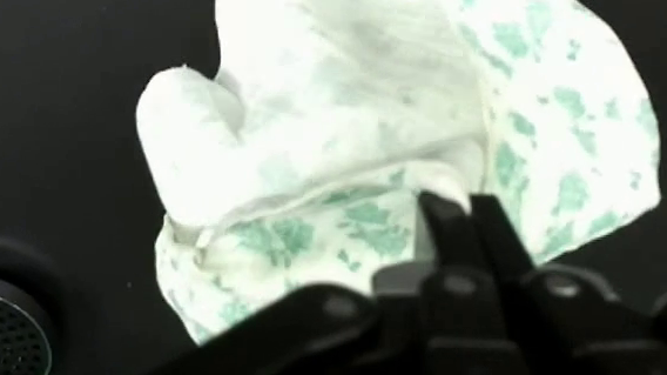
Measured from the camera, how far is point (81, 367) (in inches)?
22.64

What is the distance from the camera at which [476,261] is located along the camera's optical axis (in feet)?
0.458

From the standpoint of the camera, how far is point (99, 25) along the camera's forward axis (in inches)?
17.99

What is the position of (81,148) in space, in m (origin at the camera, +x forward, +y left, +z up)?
(0.494, 0.146, 0.023)

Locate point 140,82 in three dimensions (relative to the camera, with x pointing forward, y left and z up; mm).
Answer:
(475, 108, 58)

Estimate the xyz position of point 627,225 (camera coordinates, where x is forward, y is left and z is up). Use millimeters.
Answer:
(531, -179, -23)

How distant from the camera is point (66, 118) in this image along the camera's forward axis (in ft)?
1.588

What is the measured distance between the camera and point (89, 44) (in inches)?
18.19

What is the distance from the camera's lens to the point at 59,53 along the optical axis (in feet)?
1.525

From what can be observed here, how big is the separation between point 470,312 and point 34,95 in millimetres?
407

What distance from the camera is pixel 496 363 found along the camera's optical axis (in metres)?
0.102

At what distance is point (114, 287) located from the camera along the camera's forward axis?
543 millimetres

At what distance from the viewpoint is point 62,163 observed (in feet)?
1.636
